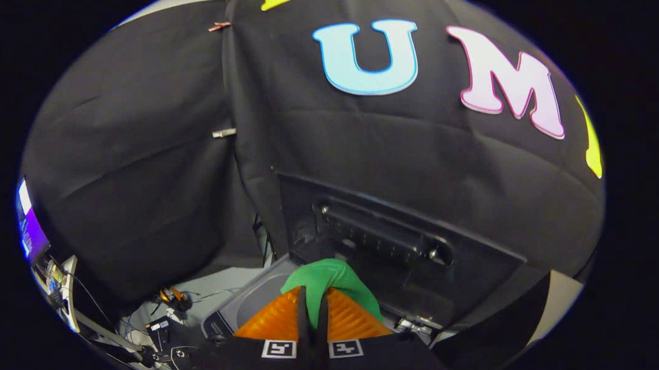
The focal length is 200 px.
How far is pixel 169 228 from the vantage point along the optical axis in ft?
2.29

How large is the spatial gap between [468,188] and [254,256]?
3.674 feet

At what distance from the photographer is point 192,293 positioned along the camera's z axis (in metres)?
0.79

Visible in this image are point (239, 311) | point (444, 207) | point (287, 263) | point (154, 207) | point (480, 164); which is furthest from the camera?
point (154, 207)

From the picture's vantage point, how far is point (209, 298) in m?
0.79

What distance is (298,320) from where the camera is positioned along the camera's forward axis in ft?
0.28

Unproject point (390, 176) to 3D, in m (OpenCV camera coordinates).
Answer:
(0.184, -0.030, 0.595)

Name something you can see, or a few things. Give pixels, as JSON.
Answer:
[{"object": "bunched green cloth", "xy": [331, 277]}]

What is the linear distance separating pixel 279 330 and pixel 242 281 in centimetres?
112.6

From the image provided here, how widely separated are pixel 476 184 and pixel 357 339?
0.56m

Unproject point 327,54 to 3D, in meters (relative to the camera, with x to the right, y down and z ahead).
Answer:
(0.006, -0.457, 0.491)

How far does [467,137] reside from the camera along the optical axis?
421 millimetres

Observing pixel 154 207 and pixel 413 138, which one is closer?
pixel 413 138

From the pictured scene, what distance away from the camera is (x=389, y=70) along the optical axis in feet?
1.44

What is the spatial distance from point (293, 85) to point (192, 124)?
46.1 centimetres

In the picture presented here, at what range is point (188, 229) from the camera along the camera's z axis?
783mm

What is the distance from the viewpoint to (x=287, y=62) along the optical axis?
0.56 m

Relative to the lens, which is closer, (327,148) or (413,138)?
(413,138)
